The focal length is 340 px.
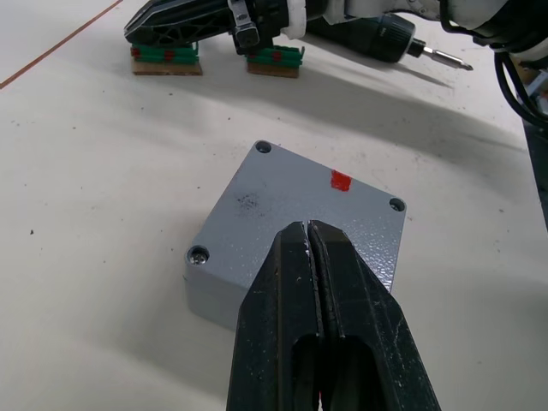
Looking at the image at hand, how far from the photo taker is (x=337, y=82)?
29.7 centimetres

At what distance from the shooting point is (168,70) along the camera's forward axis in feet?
0.814

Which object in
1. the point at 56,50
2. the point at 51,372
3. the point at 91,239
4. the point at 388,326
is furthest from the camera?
the point at 56,50

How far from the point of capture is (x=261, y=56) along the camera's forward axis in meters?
0.270

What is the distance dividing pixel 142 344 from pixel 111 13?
0.920 ft

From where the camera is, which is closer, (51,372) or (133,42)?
(51,372)

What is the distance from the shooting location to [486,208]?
24.8 centimetres

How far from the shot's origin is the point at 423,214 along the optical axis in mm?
229

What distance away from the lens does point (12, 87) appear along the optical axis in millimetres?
219

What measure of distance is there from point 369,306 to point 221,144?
18.1 centimetres

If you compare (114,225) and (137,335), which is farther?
(114,225)

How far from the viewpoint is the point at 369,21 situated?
1.007 ft

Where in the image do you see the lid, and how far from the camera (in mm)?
[291, 201], 141 mm

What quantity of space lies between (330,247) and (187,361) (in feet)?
0.348

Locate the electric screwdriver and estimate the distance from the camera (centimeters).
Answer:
[385,38], 31.1 centimeters

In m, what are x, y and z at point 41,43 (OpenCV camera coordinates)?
(-0.175, -0.121, 0.249)

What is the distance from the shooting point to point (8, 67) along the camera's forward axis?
0.750 feet

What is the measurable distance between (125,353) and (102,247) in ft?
0.177

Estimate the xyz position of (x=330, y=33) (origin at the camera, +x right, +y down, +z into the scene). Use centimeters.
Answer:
(5.5, -16.4, 32.1)
